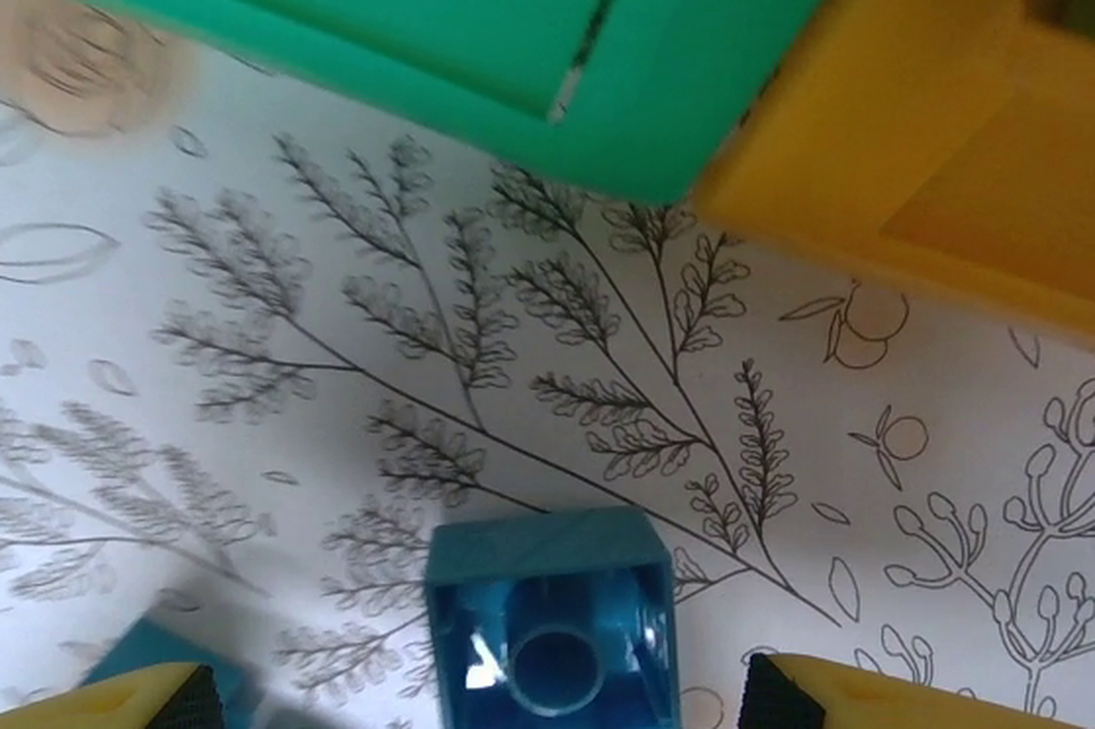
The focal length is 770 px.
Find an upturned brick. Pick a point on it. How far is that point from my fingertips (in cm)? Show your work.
Where the fingertips would meet: pixel (483, 694), depth ≈ 9.3 cm
Upturned brick: pixel (557, 718), depth ≈ 10.6 cm
Forward = object depth - fingertip depth = 10.6 - 9.3 = 1.3 cm
Right of the fingertips ≈ 1.0 cm
Down from the fingertips ≈ 0.8 cm
Total distance = sqrt(forward^2 + right^2 + down^2) = sqrt(1.3^2 + 1.0^2 + 0.8^2) = 1.8 cm
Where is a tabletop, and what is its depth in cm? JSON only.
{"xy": [332, 424], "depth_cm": 11.7}
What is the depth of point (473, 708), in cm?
11.0
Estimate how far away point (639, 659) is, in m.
0.113
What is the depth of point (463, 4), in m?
0.069
